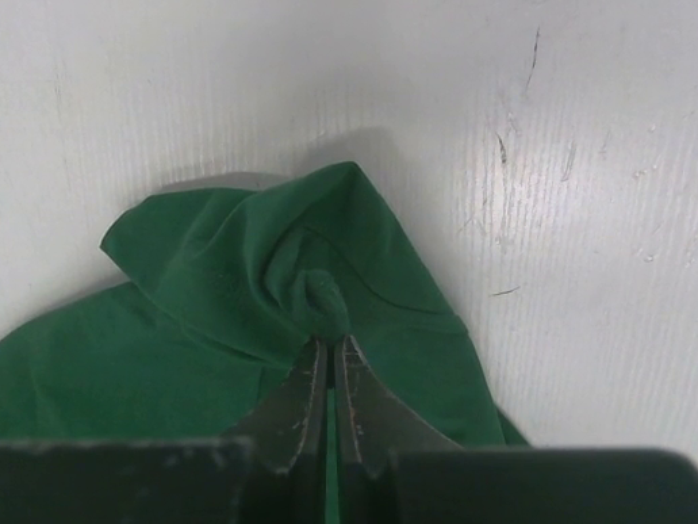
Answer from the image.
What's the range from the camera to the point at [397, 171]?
It's about 24.9cm away.
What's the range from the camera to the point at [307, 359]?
It's about 12.2cm away.
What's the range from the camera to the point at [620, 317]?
It's about 25.5cm away.
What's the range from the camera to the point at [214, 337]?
It's about 25.3cm away.
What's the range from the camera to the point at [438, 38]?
It's about 23.1cm away.
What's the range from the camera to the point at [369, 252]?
It's about 24.9cm away.
